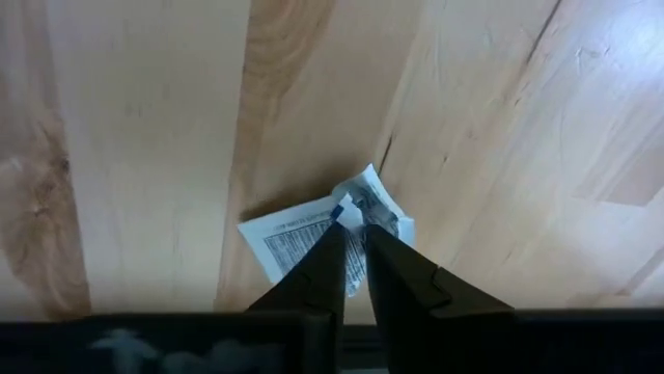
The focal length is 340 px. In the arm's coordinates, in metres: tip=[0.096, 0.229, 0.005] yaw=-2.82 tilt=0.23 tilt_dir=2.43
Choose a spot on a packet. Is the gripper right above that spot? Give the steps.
Packet: pixel (280, 238)
Spot straight below the gripper: (356, 215)
Gap right in the picture: about -0.027 m
Gap up in the picture: about -0.006 m
Picture right, in the arm's axes = (cos(yaw), sin(yaw)) = (cos(-2.82), sin(-2.82)) = (-0.949, -0.316)
Picture up, in the arm's axes = (-sin(yaw), cos(yaw)) = (0.316, -0.949)
Move = gap right * picture right + gap up * picture up = -0.027 * (-0.949, -0.316) + (-0.006) * (0.316, -0.949) = (0.024, 0.014) m
Goal = tip + move = (0.096, 0.229) + (0.024, 0.014) = (0.120, 0.243) m
Distance to move = sqrt(0.024^2 + 0.014^2) = 0.028 m
Lined up (within 0.02 m)? 0.028 >= 0.02, so no
